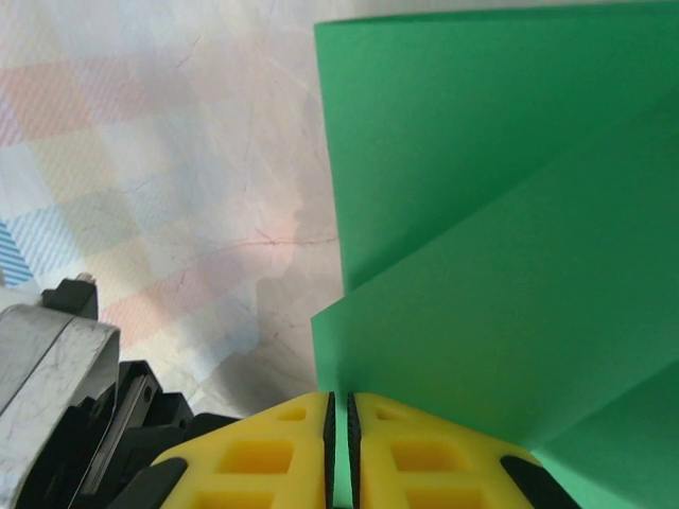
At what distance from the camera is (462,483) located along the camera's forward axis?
0.06m

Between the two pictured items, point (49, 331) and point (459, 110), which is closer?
point (459, 110)

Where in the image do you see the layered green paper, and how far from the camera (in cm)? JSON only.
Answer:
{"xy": [499, 266], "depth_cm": 6.3}

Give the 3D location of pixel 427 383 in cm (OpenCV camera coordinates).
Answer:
(1.7, 2.3, 7.6)

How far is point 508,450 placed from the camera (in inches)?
2.55

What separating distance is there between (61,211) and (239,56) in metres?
0.24

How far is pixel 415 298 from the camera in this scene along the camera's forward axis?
2.95 inches

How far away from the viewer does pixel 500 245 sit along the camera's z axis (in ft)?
0.20

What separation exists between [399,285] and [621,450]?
42 mm

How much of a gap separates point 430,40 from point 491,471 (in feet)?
0.21

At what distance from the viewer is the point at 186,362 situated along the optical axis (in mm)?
228

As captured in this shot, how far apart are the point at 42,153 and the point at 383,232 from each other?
0.830 feet

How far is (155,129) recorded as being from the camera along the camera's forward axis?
138 millimetres

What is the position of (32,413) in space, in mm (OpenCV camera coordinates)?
(-56, 29, 77)

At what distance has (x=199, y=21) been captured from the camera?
9.9 cm

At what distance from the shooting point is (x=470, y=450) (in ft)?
0.21

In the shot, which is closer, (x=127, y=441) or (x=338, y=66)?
(x=338, y=66)
